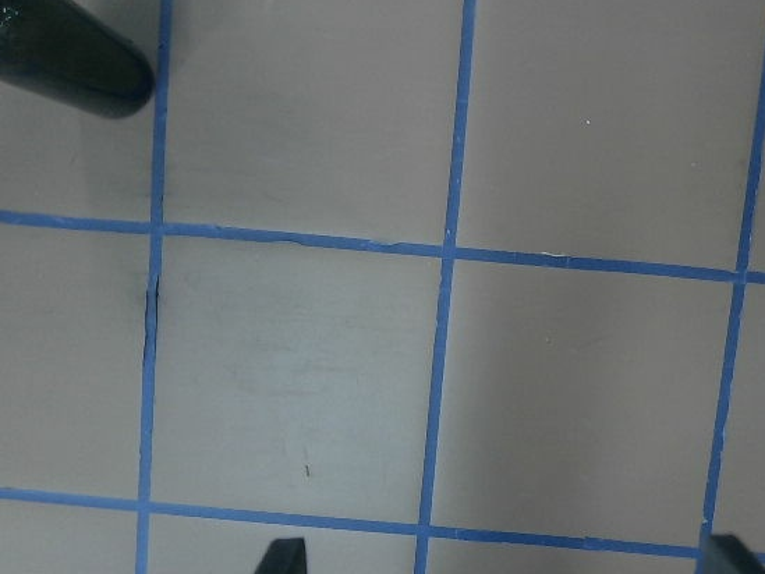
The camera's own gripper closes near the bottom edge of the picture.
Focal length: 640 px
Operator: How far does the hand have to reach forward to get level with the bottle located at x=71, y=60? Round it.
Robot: 27 cm from the fingertips.
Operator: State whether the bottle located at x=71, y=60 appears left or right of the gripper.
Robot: That's left.
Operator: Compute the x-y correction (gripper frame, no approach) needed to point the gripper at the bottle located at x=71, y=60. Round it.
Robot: It's 26 cm left and 20 cm up in the gripper's frame.
